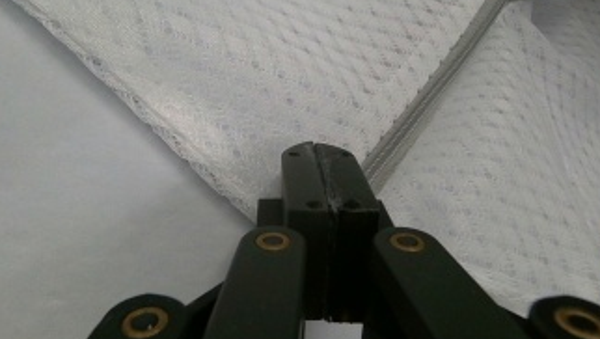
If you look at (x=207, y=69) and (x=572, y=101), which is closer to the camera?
(x=207, y=69)

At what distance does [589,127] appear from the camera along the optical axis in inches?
7.14

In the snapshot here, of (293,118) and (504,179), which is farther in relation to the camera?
(504,179)

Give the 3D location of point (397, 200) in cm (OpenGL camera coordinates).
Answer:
(2.7, -0.9, -11.4)

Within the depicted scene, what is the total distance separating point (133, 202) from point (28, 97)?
0.035 meters

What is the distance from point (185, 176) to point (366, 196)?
0.048m

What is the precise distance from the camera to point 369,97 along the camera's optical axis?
5.24 inches

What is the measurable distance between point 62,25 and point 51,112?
0.023 meters

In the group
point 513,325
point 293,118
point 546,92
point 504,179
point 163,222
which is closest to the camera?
point 513,325

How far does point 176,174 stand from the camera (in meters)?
0.102

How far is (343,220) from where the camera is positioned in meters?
0.077

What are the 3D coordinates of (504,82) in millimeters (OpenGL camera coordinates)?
(77, 33, -159)

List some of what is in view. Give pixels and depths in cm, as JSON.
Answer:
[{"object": "zipper", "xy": [446, 71], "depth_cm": 15.0}]

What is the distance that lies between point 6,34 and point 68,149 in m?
0.033

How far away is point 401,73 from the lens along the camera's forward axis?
0.141 m

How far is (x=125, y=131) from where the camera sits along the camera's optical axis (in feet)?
0.328

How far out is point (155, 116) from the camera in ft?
0.335

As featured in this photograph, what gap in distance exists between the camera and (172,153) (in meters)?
0.103
